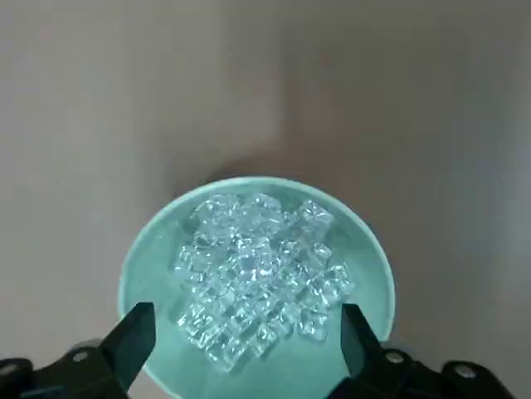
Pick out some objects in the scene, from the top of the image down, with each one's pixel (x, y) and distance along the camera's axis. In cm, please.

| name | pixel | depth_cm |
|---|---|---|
| clear ice cube | [262, 214] | 18.3 |
| clear ice cube | [313, 223] | 17.8 |
| clear ice cube | [289, 249] | 18.8 |
| clear ice cube | [322, 253] | 18.6 |
| clear ice cube | [255, 255] | 19.0 |
| clear ice cube | [338, 274] | 18.5 |
| clear ice cube | [329, 295] | 19.1 |
| clear ice cube | [307, 298] | 19.4 |
| clear ice cube | [216, 298] | 19.6 |
| clear ice cube | [265, 302] | 19.6 |
| clear ice cube | [195, 309] | 19.7 |
| clear ice cube | [243, 317] | 19.9 |
| clear ice cube | [283, 322] | 19.8 |
| clear ice cube | [202, 322] | 19.8 |
| clear ice cube | [313, 325] | 19.5 |
| clear ice cube | [208, 332] | 19.9 |
| clear ice cube | [265, 337] | 20.0 |
| clear ice cube | [234, 350] | 19.9 |
| clear ice cube | [215, 350] | 19.8 |
| light green bowl | [297, 367] | 19.1 |

